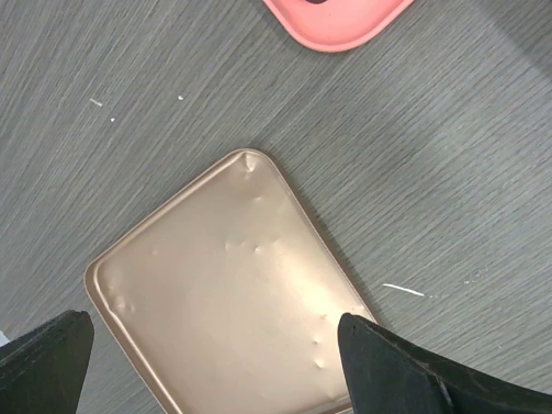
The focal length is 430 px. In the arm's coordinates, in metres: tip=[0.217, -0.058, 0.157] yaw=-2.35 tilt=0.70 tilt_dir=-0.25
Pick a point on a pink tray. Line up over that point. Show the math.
Pink tray: pixel (330, 26)
Going straight down, the gripper lands at: (303, 236)
Error right in the image: about 0.011 m
Error up in the image: about 0.119 m
Image right, in the arm's axes = (cos(yaw), sin(yaw)) = (cos(-2.35), sin(-2.35)) = (-0.703, -0.711)
Image up, in the arm's axes = (-sin(yaw), cos(yaw)) = (0.711, -0.703)
Move = error right * image right + error up * image up = 0.011 * (-0.703, -0.711) + 0.119 * (0.711, -0.703) = (0.077, -0.091) m
Goal = tip + move = (0.217, -0.058) + (0.077, -0.091) = (0.294, -0.149) m
Distance to move = sqrt(0.077^2 + (-0.091)^2) = 0.119 m
Lined up before moving (within 0.02 m)? 0.119 >= 0.02, so no
